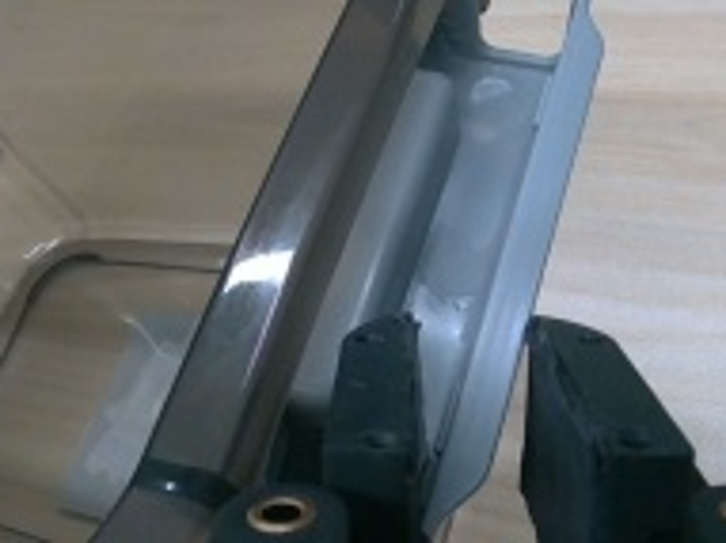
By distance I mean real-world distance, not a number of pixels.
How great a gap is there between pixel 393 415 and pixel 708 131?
0.663ft

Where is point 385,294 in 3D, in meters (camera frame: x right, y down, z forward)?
(0.004, 0.004, 0.125)

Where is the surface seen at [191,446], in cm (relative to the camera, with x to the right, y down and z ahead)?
(-1.8, 1.9, 8.7)

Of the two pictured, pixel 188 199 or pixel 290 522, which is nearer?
pixel 290 522

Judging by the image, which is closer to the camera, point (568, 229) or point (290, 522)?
point (290, 522)

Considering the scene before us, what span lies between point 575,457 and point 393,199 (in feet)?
0.213

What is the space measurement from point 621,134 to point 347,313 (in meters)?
0.171

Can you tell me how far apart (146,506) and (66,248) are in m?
0.257

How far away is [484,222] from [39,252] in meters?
0.236

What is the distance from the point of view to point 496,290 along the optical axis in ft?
0.405

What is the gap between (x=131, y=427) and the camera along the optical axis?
25.8 cm

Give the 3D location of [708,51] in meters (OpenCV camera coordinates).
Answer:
(0.111, -0.070, 0.264)

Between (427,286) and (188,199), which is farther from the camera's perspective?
(188,199)

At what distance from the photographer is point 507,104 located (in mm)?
162

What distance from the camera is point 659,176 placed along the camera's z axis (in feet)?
0.799

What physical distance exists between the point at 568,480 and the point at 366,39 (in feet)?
0.239

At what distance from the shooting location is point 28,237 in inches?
12.73

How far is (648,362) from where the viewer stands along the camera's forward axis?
21.1 centimetres

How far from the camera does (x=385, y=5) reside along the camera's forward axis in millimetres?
134

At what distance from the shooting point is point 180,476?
0.086m

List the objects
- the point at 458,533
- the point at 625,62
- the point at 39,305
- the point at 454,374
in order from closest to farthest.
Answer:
the point at 454,374
the point at 458,533
the point at 625,62
the point at 39,305

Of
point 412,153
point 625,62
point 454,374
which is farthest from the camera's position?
point 625,62

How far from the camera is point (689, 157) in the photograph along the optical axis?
243 mm
